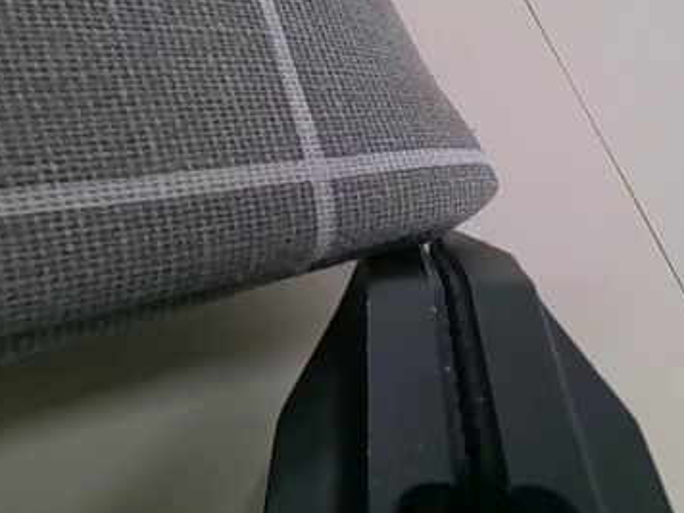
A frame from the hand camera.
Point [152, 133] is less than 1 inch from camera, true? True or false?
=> false
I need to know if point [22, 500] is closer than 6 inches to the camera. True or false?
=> true
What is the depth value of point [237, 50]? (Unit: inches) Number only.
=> 3.1
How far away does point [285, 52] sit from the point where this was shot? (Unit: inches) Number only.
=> 3.3
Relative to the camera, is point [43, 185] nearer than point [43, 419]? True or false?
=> true
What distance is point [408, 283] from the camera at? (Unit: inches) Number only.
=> 3.2
